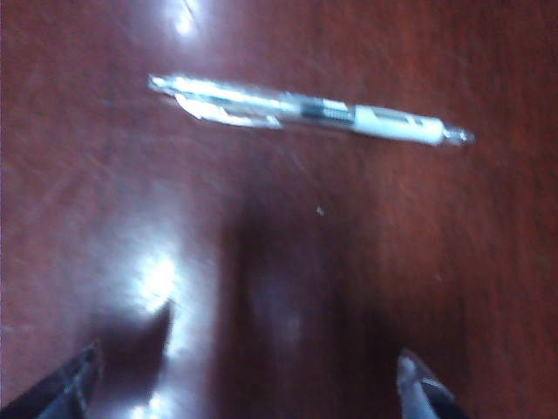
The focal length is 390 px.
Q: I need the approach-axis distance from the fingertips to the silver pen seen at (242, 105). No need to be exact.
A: 11 centimetres
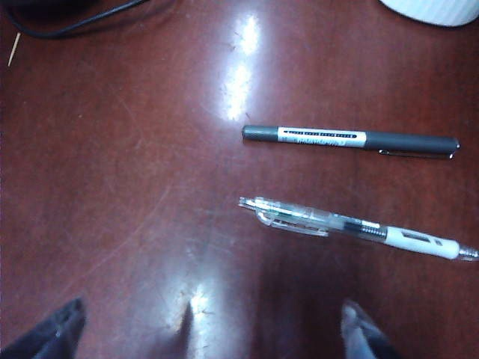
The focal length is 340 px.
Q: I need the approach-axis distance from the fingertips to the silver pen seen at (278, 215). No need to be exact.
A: 10 centimetres
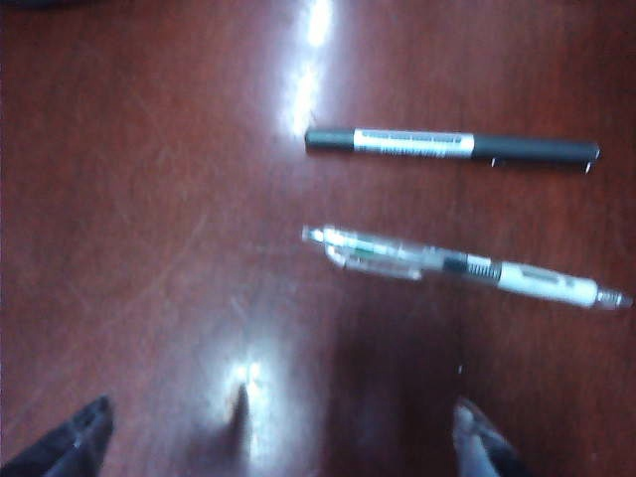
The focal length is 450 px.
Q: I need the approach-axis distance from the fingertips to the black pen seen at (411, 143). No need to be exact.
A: 14 centimetres
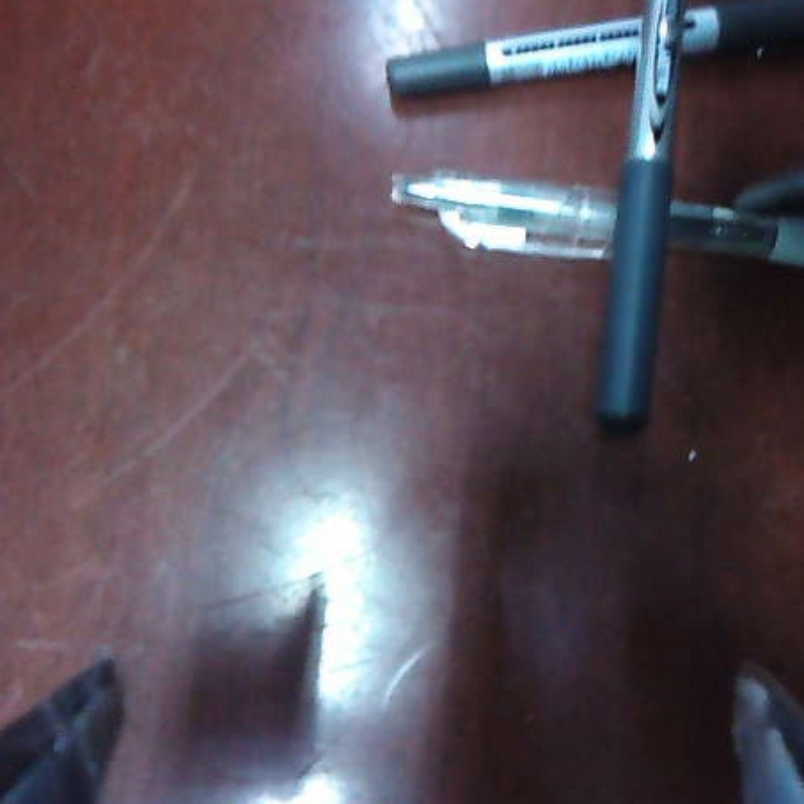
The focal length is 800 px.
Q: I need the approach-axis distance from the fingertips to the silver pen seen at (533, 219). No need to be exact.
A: 11 centimetres
